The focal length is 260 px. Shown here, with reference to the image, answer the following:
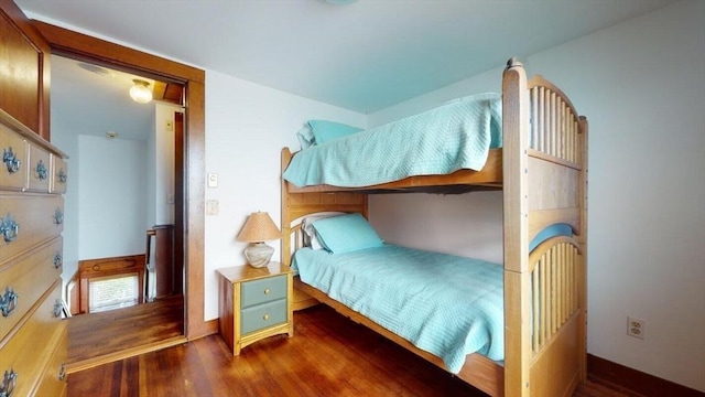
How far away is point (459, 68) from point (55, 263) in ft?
8.74

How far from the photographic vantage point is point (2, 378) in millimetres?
618

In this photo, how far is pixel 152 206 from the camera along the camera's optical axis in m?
3.68

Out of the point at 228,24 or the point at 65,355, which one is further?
the point at 228,24

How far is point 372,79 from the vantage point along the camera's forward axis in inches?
89.7

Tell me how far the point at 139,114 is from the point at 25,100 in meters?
2.57

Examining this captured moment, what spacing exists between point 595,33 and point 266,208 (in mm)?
2674

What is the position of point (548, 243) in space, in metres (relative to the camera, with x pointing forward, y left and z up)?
(1.16, -0.86, -0.20)

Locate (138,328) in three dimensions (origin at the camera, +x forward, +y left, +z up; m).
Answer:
(2.11, 1.73, -1.04)

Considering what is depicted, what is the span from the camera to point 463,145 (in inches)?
43.3

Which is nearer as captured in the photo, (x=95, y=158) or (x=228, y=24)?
(x=228, y=24)

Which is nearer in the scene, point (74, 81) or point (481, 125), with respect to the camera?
point (481, 125)

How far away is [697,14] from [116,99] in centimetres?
453

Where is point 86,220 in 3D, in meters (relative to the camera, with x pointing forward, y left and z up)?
(4.27, 4.34, -0.35)

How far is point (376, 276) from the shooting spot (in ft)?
5.35

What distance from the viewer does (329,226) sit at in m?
2.39

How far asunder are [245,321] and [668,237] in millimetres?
2576

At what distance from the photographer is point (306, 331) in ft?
7.08

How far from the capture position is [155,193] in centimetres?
331

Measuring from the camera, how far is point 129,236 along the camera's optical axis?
15.2 ft

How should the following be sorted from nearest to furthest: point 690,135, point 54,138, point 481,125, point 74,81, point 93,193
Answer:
1. point 481,125
2. point 690,135
3. point 74,81
4. point 54,138
5. point 93,193

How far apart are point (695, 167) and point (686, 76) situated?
473mm

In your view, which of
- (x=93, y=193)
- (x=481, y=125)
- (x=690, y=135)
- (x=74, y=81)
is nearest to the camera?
(x=481, y=125)
